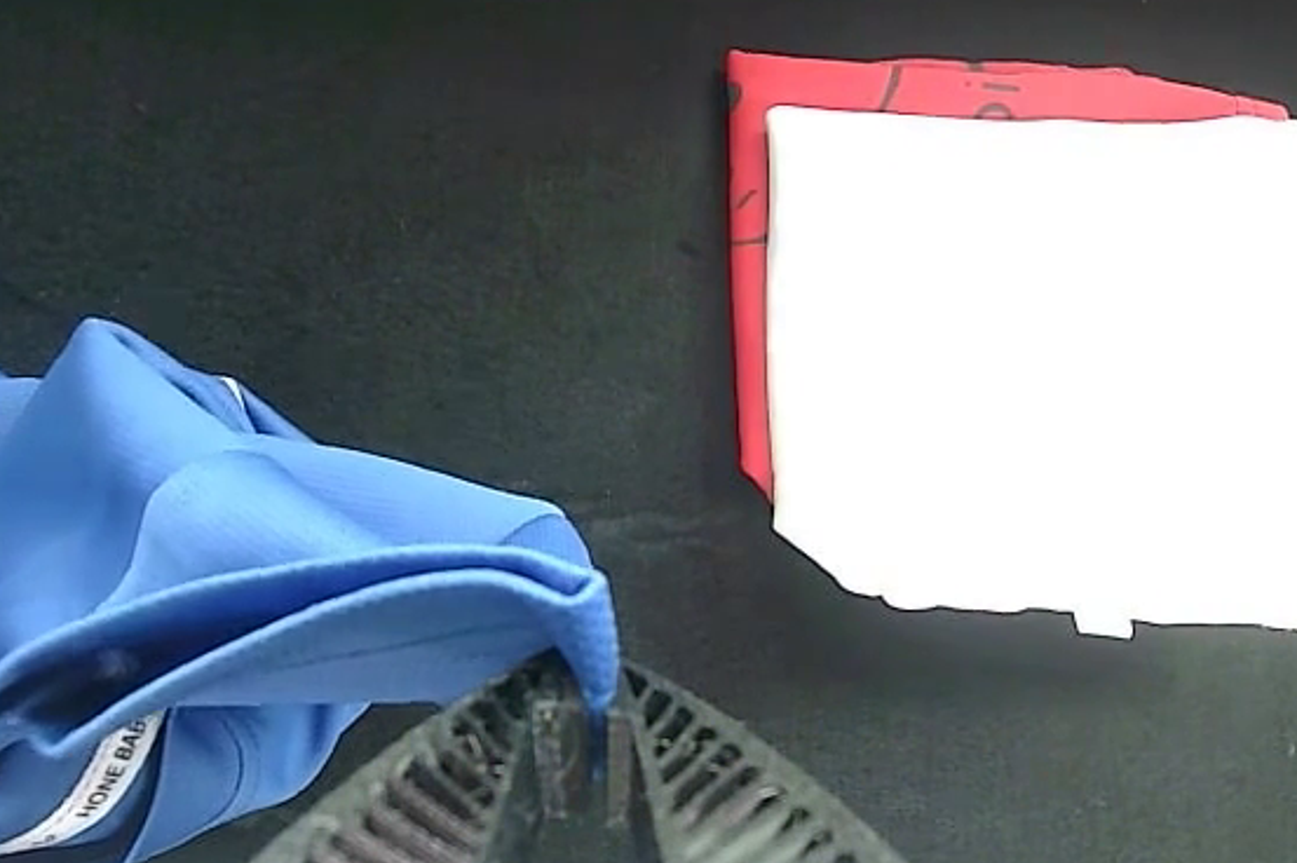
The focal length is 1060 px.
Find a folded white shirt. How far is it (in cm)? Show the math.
Pixel: (1058, 364)
Edges: (1034, 610), (1056, 67)
Size in the image = sqrt((1056 - 1034)^2 + (610 - 67)^2) = 543 px
Actual size: about 16.6 cm
Distance from the camera = focal length * actual size / size in the image = 1060 * 16.6 / 543 = 32.4 cm
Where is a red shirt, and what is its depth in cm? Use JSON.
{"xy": [751, 247], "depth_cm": 31.3}
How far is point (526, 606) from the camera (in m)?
0.13
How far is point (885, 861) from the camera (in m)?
0.09
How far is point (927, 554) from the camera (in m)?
0.29
